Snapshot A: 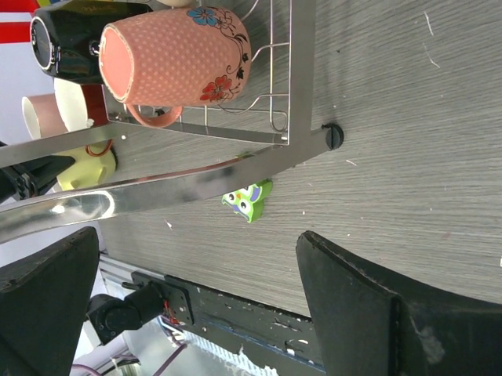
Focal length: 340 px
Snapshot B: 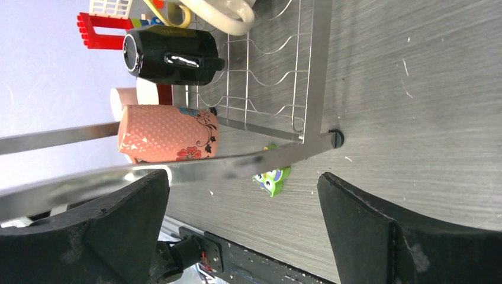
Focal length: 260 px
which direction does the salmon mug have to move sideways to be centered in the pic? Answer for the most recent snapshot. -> right
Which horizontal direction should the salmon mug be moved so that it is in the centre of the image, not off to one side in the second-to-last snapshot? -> right
